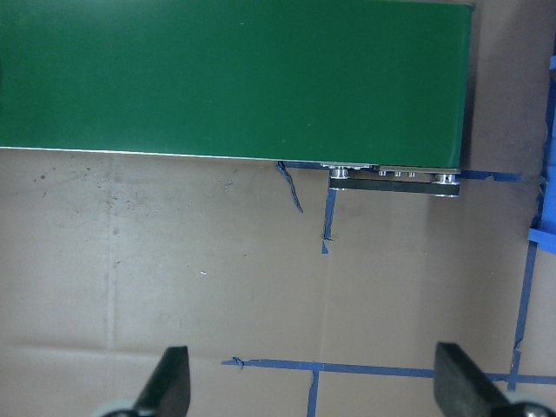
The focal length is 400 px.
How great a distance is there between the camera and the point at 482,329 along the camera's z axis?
18.70 inches

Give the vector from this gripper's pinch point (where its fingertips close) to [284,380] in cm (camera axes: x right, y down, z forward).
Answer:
(-0.9, 15.0, 32.4)

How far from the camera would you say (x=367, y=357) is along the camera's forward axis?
48.0 cm

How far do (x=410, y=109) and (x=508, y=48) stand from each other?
16.4cm

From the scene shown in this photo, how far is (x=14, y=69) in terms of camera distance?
380mm

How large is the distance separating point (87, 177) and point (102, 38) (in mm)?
159

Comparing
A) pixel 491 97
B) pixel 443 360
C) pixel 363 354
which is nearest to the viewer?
pixel 443 360

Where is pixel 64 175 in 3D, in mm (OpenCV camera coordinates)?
(-250, -34, 459)

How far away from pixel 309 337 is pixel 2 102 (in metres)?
0.407

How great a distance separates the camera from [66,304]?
1.558 feet

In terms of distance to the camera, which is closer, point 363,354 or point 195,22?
point 195,22

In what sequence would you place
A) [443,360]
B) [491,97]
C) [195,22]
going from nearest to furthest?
[443,360] < [195,22] < [491,97]

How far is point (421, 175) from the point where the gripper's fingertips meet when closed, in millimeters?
280

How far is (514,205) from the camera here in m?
0.459

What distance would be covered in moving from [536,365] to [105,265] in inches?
20.72

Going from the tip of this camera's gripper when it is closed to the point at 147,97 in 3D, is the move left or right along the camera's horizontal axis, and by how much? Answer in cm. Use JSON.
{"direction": "left", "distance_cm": 14.0}

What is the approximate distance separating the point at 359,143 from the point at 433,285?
0.668ft

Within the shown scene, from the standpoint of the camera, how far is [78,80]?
14.95 inches

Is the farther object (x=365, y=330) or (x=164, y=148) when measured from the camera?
(x=365, y=330)

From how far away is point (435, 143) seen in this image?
15.07 inches

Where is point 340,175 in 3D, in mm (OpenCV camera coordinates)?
(58, -31, 411)

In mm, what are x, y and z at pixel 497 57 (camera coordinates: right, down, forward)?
(237, -164, 442)

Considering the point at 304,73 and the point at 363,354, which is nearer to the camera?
the point at 304,73

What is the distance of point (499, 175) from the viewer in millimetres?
456

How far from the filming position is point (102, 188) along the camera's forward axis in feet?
1.509

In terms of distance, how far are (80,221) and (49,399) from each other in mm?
225

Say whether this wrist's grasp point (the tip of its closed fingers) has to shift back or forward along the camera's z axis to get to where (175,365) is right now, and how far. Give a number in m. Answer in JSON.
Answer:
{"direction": "back", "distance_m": 0.031}
